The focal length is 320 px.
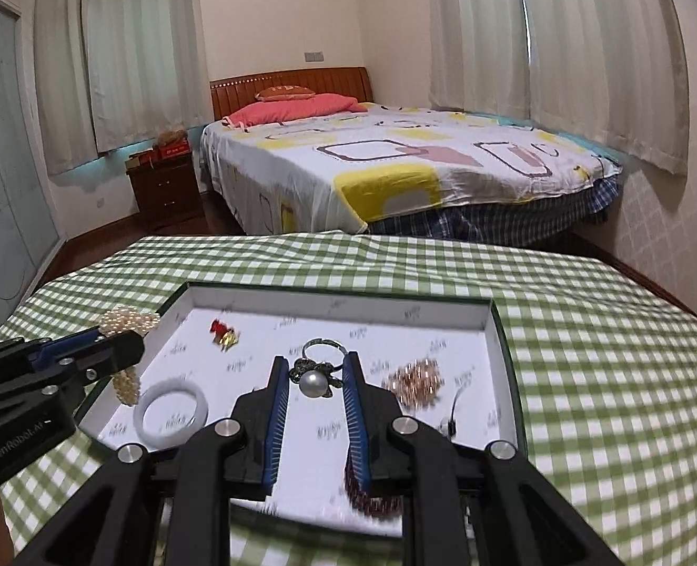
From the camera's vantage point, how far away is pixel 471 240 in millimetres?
670

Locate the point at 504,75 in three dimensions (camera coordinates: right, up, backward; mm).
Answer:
(859, 1088, -1301)

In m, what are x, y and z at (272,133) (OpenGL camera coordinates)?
(-0.308, 0.639, -1.237)

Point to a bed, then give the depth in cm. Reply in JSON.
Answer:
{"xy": [403, 158], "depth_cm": 63.6}

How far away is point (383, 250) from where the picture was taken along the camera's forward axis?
47.3cm

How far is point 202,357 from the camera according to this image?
278mm

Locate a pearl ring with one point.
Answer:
(316, 381)

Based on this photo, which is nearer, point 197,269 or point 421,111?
point 197,269

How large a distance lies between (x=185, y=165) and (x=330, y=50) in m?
1.584

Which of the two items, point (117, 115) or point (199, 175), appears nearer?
point (117, 115)

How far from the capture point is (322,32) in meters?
2.106

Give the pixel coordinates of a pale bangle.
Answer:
(172, 413)

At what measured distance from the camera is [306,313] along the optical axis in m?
0.321

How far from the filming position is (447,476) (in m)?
0.059

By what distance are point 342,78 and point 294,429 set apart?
2.815 meters

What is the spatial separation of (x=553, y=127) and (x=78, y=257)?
2.952m

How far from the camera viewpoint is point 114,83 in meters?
1.430

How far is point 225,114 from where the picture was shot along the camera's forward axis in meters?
2.008

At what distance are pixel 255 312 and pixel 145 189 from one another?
1950mm
